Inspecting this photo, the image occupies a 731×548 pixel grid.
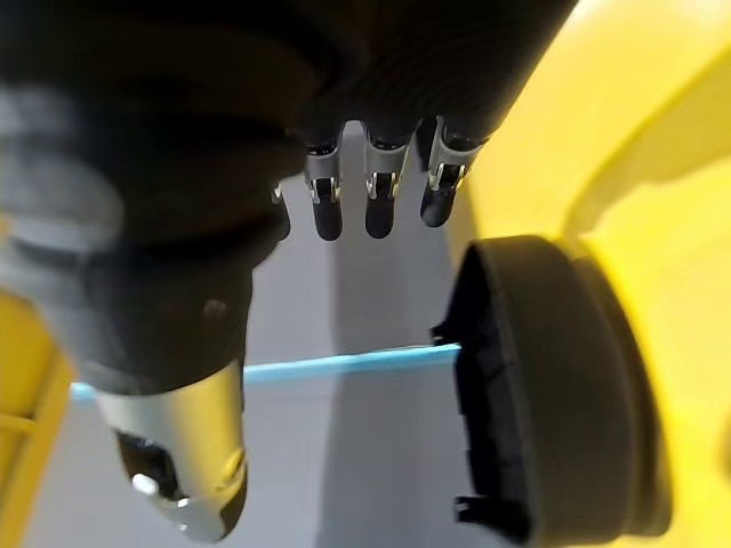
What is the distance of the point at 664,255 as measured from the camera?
13.3 centimetres

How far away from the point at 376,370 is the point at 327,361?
114mm

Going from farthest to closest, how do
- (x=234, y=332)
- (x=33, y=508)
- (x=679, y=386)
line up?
(x=33, y=508) > (x=679, y=386) > (x=234, y=332)

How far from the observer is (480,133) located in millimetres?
79

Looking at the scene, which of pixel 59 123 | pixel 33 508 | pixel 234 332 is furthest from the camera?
pixel 33 508

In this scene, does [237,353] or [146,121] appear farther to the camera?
[237,353]

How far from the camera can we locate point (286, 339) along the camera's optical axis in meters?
0.817

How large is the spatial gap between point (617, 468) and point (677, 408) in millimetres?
32

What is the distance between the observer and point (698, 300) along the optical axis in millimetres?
119

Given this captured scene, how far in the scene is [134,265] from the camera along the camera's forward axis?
0.047 m

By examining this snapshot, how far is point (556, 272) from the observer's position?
16.7cm

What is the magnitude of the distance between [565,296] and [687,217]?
0.172 feet

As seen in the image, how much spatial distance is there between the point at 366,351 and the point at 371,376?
5.8 cm

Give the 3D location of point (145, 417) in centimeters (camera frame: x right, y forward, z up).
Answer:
(-4.0, 6.6, -2.5)

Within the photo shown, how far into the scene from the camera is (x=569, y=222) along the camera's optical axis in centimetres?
19.5

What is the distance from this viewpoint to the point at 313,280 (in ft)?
2.901

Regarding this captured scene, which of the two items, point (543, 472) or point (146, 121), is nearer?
point (146, 121)

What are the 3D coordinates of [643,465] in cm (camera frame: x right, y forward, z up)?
(11.2, 13.2, -6.9)

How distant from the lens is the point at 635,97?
0.153 m

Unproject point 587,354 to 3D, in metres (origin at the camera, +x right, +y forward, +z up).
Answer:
(0.100, 0.147, -0.029)

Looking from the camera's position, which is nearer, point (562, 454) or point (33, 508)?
point (562, 454)

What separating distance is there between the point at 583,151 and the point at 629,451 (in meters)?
0.151

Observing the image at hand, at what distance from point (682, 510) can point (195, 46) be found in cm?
19.8
